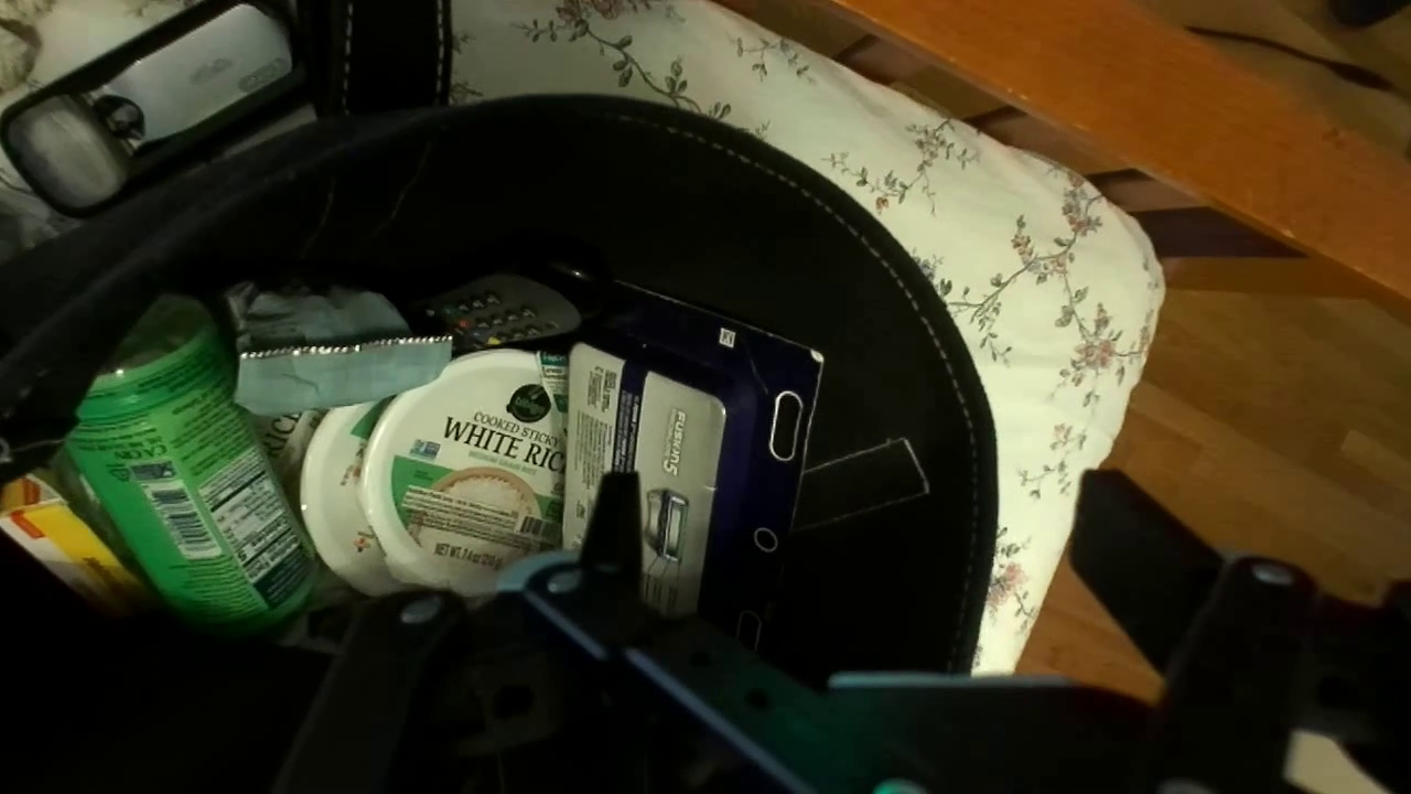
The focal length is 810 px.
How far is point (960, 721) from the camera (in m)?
0.090
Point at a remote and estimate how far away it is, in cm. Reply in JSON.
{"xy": [502, 310], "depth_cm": 36.5}
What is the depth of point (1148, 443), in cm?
148.9
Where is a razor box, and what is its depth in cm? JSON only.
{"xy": [661, 486], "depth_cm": 36.0}
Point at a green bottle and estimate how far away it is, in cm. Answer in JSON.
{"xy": [187, 496], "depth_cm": 33.2}
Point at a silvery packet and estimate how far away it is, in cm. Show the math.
Pixel: (341, 364)
Endpoints: (341, 288), (344, 406)
Span in the image = √((344 - 341)² + (406 - 288)²) = 118 px
True span ≈ 5.4 cm
Distance from the camera = focal length · true span / span in the image = 810 · 5.4 / 118 = 37.1 cm
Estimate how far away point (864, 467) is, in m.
0.322
